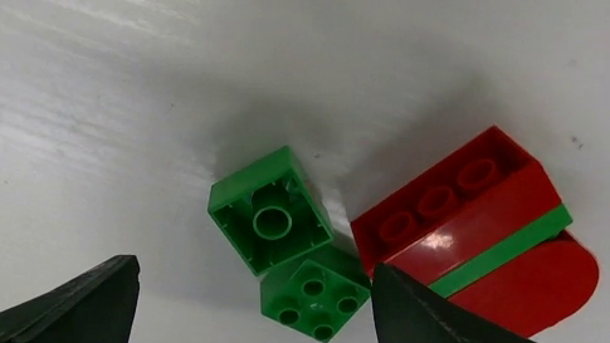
(1) Is the red lego seen at x=491, y=189's center x pixel coordinate less than the small green brick seen at x=264, y=207's?
Solution: no
(2) If one sentence says the red lego seen at x=491, y=189 is not left of centre and another says the red lego seen at x=491, y=189 is not right of centre, which sentence is wrong, the second or the first?
Solution: the second
